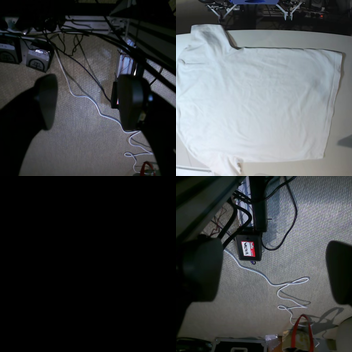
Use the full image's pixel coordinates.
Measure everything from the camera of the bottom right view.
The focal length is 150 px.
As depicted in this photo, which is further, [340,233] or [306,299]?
[306,299]

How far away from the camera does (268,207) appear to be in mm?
617

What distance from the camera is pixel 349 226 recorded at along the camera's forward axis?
2.064 ft

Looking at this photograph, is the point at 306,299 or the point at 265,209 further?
the point at 306,299

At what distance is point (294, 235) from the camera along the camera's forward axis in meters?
0.689

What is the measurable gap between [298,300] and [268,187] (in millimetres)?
750

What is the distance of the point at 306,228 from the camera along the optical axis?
656mm

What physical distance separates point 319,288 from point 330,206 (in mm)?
513

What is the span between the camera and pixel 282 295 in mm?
995

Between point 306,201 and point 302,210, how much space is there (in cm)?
3.7

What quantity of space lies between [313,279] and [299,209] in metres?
0.434

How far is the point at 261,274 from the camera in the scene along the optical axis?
88.2 centimetres

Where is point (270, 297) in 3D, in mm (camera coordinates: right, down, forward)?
(49, 230, 1019)

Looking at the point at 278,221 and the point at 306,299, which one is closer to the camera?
the point at 278,221

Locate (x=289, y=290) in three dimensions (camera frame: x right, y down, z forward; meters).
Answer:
(0.165, 0.172, 0.951)

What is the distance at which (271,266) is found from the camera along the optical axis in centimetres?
82.9

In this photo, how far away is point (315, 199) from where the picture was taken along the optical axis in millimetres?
570
